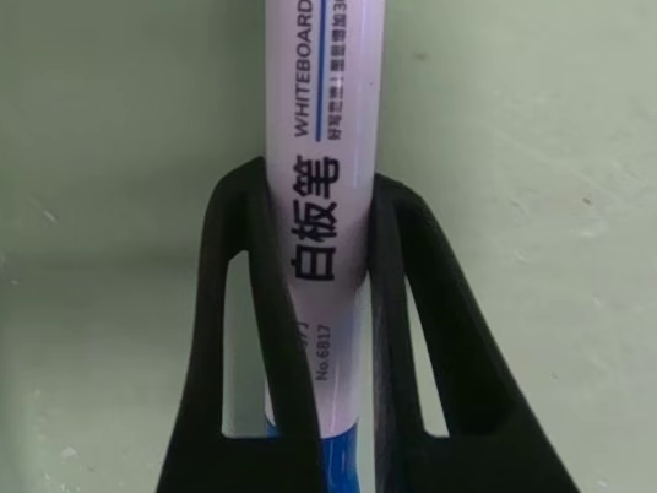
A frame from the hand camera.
dist the surface at 253,481 to the surface at 85,26 - 7.2 cm
Euclidean the surface at 193,47–the surface at 381,178 - 3.8 cm
lens-to-surface at 253,481 distance - 9.6 cm
distance from camera to the surface at 288,123 - 13.6 cm
lens-to-surface at 34,399 distance - 14.3 cm
the surface at 193,47 range from camera - 12.2 cm
camera depth of the surface at 85,26 - 11.9 cm
